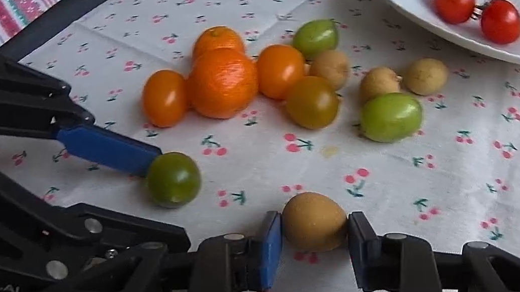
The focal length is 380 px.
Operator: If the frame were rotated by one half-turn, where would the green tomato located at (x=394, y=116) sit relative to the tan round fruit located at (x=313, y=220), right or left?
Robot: left
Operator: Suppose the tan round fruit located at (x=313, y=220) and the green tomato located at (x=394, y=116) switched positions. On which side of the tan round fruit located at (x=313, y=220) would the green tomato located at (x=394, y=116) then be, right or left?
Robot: left
